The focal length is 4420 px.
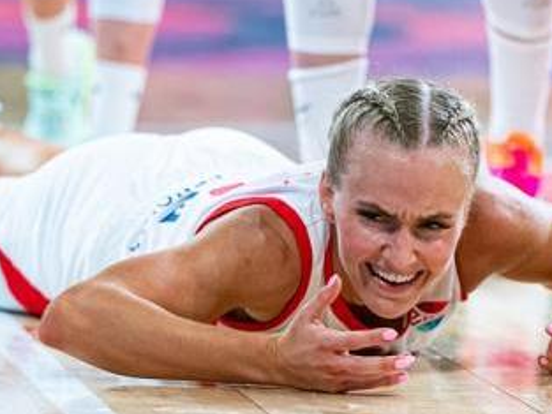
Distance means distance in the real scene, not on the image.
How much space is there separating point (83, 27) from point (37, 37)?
654 cm

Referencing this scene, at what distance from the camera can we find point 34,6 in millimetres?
11830

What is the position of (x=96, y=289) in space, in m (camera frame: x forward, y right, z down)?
(6.98, -0.28, 0.13)

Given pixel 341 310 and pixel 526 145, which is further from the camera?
pixel 526 145

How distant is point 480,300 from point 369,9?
93 cm

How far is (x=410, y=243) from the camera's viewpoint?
6.66 metres

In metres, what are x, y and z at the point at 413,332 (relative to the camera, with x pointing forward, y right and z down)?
(7.33, 0.23, 0.21)

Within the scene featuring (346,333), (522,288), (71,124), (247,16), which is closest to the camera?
(346,333)

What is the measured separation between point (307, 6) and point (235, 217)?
105 inches

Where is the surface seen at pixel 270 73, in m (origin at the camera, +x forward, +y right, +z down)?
(17.23, -0.02, -0.52)

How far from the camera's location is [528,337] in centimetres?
835

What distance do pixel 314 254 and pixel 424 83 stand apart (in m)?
0.33

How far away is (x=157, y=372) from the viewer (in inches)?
278

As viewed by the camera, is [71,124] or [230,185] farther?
[71,124]

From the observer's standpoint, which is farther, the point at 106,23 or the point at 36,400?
the point at 106,23

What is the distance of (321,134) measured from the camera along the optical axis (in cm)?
957

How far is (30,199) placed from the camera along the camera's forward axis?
8.34 metres

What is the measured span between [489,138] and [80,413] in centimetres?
341

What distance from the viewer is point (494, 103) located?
33.0 feet

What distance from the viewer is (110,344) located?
22.9 ft

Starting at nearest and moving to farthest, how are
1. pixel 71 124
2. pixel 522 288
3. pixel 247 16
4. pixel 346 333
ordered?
pixel 346 333 < pixel 522 288 < pixel 71 124 < pixel 247 16

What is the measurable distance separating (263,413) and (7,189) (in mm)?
1902

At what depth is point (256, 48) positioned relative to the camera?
741 inches
